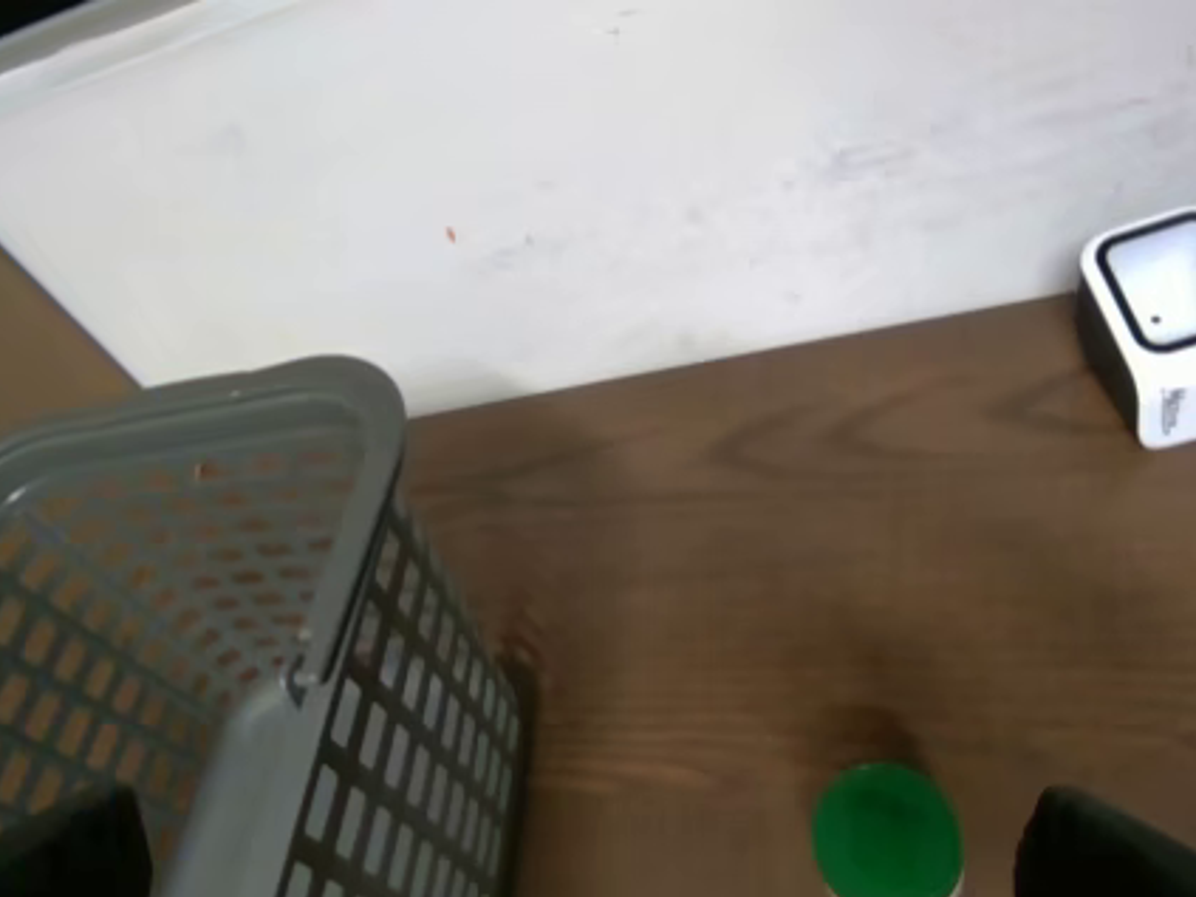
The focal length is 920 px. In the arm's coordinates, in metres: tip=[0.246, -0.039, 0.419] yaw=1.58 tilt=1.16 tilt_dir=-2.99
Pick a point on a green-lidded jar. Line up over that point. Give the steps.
Green-lidded jar: pixel (886, 822)
Spot straight below the gripper: below the image
Offset right in the image ~ 0.039 m
Offset up in the image ~ 0.119 m
Image right, in the arm's axes = (cos(yaw), sin(yaw)) = (cos(1.58), sin(1.58)) = (-0.009, 1.000)
Image up, in the arm's axes = (-sin(yaw), cos(yaw)) = (-1.000, -0.009)
Move = offset right * image right + offset up * image up = 0.039 * (-0.009, 1.000) + 0.119 * (-1.000, -0.009) = (-0.119, 0.038) m
New position = tip + move = (0.246, -0.039) + (-0.119, 0.038) = (0.127, -0.001) m
Length of the move = sqrt((-0.119)**2 + 0.038**2) = 0.125 m
Lined up to begin with (within 0.02 m)? 0.125 >= 0.02, so no
